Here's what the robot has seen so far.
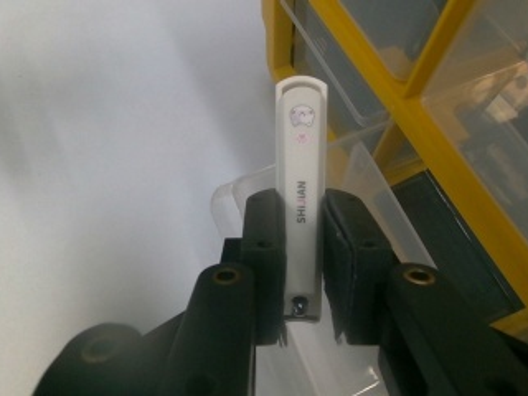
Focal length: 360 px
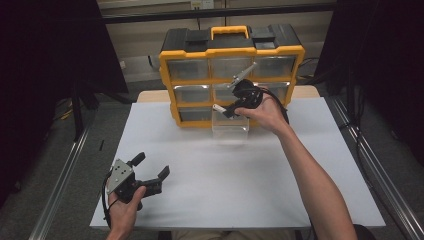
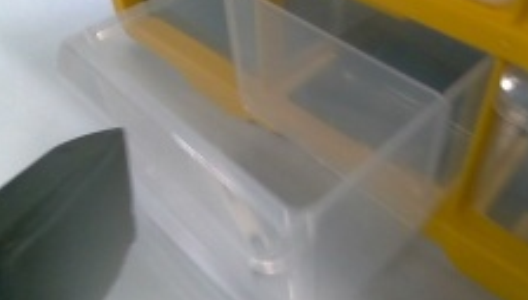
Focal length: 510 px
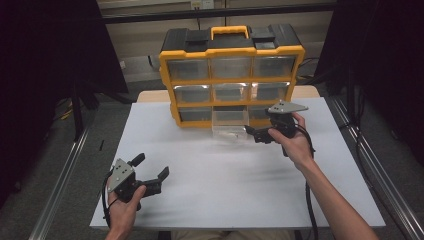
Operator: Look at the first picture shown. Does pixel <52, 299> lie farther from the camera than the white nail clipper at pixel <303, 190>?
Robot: yes
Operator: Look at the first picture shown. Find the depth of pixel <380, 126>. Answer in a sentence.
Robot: The camera's distance to pixel <380, 126> comes out to 17.1 centimetres.
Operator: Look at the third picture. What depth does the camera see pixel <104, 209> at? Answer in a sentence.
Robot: Relative to the camera, pixel <104, 209> sits at a depth of 8.2 centimetres.
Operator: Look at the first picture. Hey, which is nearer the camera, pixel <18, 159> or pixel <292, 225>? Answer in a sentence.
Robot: In the comparison between pixel <18, 159> and pixel <292, 225>, the closer to the camera is pixel <292, 225>.
